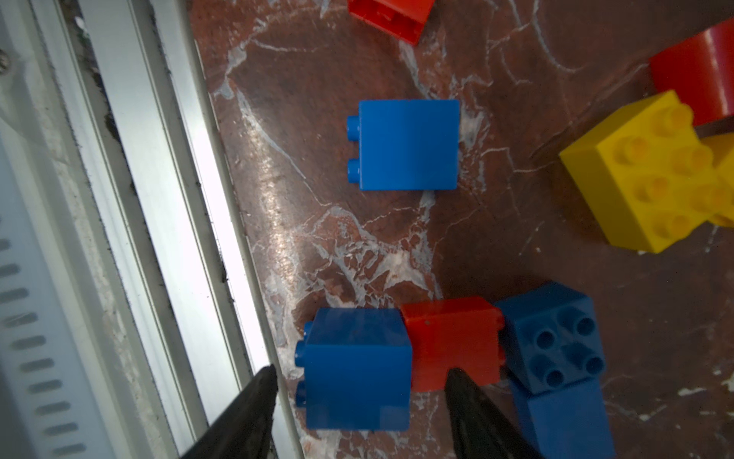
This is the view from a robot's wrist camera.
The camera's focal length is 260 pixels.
Which way, right or left in the image, would the blue plastic brick at [406, 132] be shoved if the blue lego at [549, 337] were pushed straight into it?

left

From the camera, which is not to the right of the other, the blue plastic brick at [406, 132] or the blue lego at [549, 337]?

the blue plastic brick

If you scatter-plot the objects' pixel coordinates on matplotlib's default y-up axes without inverting them, which of the blue plastic brick at [406, 132] or the blue lego at [549, 337] is plotted higher?

the blue lego

